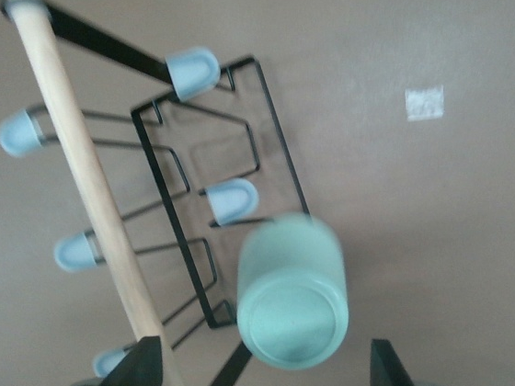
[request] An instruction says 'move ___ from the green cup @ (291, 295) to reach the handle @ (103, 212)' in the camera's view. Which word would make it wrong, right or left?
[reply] right
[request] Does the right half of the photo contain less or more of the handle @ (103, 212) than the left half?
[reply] less
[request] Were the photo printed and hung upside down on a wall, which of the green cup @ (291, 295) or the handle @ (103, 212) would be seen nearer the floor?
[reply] the handle
